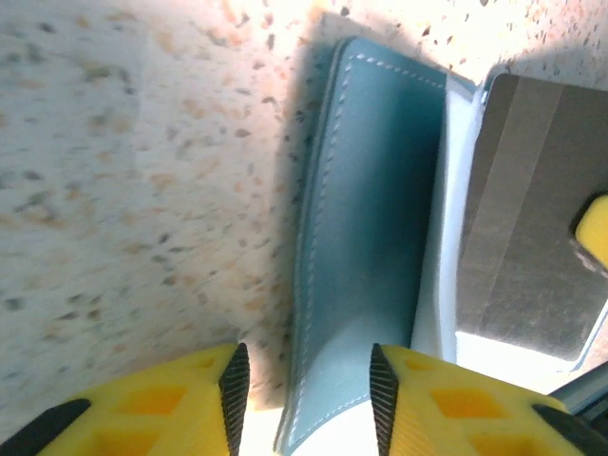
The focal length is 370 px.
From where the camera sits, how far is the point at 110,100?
0.062 meters

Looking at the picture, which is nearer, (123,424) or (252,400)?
(123,424)

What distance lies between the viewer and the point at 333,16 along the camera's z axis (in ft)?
0.257

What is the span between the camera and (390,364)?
0.077 m

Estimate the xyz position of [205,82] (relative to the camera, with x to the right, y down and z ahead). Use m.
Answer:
(-0.018, -0.027, 0.069)

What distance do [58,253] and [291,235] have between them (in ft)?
0.158

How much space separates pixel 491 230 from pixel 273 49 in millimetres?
88

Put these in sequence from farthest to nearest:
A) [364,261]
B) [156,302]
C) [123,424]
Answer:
1. [364,261]
2. [156,302]
3. [123,424]

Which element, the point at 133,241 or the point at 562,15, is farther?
the point at 562,15

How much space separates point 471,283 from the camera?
0.123 m

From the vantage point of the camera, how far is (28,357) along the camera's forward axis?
0.068 m

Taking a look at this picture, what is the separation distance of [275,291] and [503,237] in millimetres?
76

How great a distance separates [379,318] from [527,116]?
0.247ft

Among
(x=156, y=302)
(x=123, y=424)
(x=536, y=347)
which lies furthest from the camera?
(x=536, y=347)

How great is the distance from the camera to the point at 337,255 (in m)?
0.097

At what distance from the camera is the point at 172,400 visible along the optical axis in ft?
0.221

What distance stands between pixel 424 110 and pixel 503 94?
0.032 metres

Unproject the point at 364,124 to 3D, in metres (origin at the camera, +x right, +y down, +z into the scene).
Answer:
(0.015, -0.025, 0.089)

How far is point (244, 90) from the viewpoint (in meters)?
0.073

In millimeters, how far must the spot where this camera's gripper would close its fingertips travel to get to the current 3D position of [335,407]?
32

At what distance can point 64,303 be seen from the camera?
6.9cm

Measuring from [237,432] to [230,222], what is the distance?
4.9 cm

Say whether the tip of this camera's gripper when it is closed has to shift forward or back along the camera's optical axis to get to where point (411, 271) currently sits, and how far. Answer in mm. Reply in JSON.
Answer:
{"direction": "forward", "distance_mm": 21}

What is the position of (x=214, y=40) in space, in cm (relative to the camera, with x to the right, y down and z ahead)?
(-1.6, -3.4, 6.7)

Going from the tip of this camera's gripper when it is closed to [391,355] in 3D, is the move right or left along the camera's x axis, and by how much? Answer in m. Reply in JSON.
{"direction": "right", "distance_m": 0.018}

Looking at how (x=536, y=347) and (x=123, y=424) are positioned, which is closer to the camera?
(x=123, y=424)

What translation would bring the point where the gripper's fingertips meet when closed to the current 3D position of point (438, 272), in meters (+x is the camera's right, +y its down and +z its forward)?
(0.035, -0.022, 0.008)
